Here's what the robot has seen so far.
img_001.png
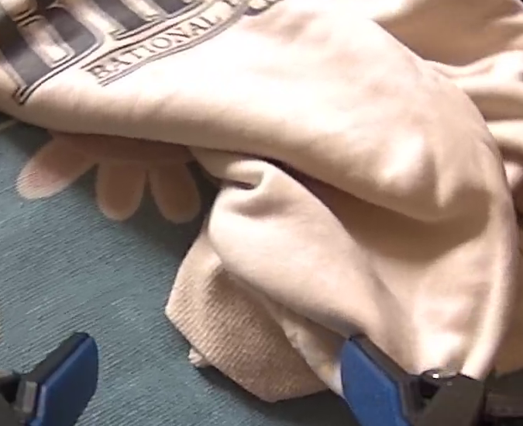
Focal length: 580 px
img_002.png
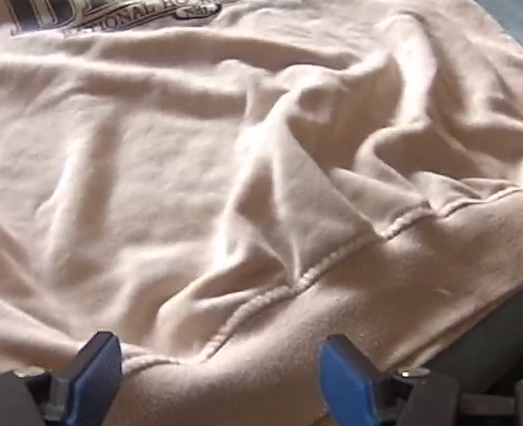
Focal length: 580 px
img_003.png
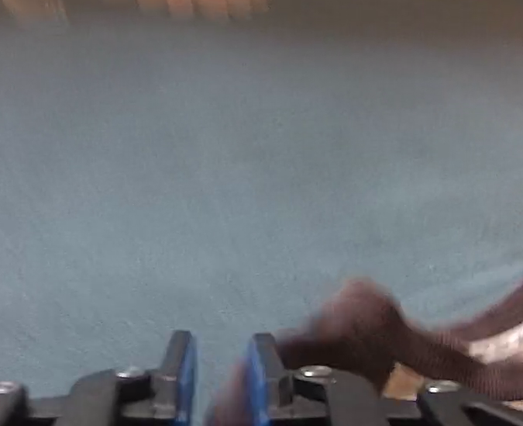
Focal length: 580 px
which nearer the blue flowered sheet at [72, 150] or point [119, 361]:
point [119, 361]
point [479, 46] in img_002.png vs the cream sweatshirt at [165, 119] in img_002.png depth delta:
89 mm
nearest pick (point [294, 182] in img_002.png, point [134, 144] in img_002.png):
point [294, 182] in img_002.png
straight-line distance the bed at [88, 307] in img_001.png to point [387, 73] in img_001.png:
140 mm
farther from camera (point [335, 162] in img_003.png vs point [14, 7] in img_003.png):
point [14, 7] in img_003.png
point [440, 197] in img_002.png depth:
270 mm
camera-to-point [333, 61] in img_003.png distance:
385 mm
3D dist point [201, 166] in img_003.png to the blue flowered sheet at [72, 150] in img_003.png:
63 mm
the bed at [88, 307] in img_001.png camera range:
202 mm
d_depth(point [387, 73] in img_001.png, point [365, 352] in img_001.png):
74 mm
